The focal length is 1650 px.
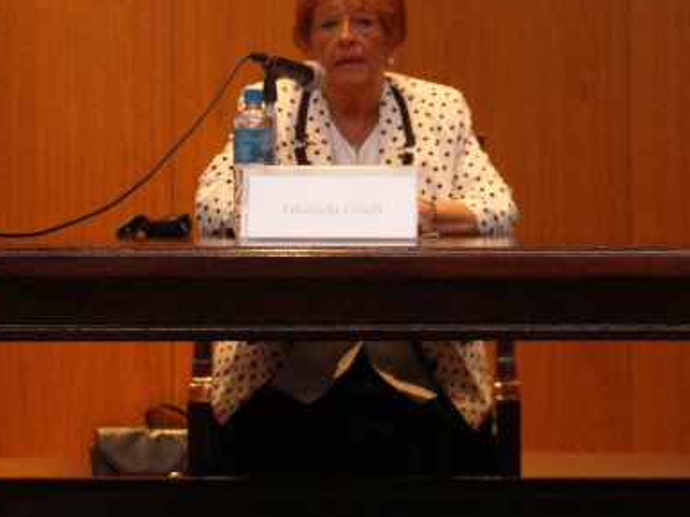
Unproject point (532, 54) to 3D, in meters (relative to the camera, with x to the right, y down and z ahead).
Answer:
(0.55, -0.59, 4.77)

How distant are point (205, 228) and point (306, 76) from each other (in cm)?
41

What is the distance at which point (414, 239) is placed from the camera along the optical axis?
6.59 feet

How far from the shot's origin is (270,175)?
81.1 inches

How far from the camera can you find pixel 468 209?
275 centimetres

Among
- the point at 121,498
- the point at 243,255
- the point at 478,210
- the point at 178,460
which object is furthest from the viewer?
the point at 178,460

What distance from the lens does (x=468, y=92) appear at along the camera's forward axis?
4.80 meters

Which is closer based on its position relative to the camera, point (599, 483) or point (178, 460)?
point (599, 483)

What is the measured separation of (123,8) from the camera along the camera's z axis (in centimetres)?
482

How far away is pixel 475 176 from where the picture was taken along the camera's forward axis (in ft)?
10.0

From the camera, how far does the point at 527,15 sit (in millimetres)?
4769

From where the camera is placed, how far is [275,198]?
204cm

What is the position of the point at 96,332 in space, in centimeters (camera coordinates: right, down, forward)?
(-29, 9, 193)

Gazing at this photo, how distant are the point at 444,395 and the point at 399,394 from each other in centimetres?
9

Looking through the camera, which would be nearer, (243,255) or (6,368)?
(243,255)

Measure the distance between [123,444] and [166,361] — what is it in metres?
0.27

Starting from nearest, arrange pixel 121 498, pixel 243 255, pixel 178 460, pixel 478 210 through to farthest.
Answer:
pixel 243 255 → pixel 121 498 → pixel 478 210 → pixel 178 460

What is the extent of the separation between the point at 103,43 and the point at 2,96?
0.33 m

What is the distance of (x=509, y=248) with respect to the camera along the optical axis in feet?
6.22

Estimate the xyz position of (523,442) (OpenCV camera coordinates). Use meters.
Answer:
(0.52, 0.53, 4.82)

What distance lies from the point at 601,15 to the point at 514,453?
2.10 m

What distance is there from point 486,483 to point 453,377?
606mm

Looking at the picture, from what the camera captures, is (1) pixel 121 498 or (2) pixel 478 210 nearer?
(1) pixel 121 498
